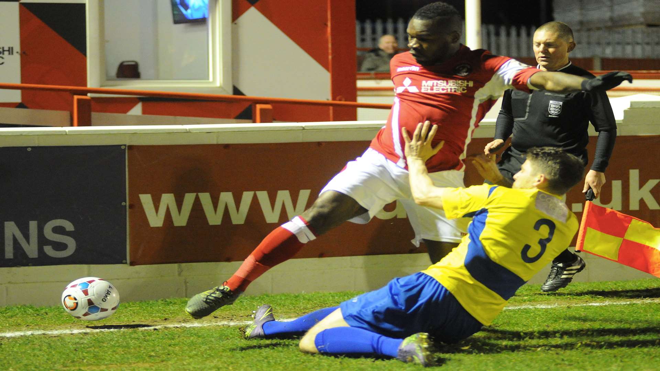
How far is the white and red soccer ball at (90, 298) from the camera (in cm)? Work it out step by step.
Edges: (61, 298), (120, 298)
Real span ≈ 36.5 cm
Span in the image = 120 - 61 = 59 px
Focal length ≈ 1510 px
Depth = focal length · real span / span in the image = 1510 · 36.5 / 59 = 934.2 cm
